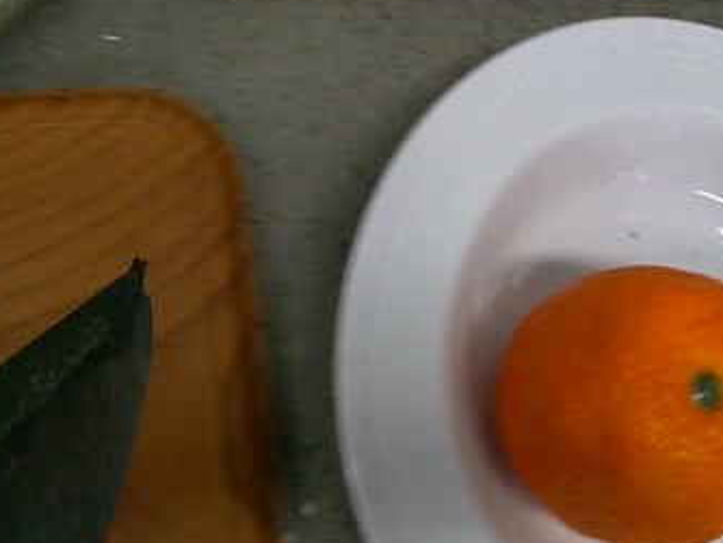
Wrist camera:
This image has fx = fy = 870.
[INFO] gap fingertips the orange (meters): 0.111
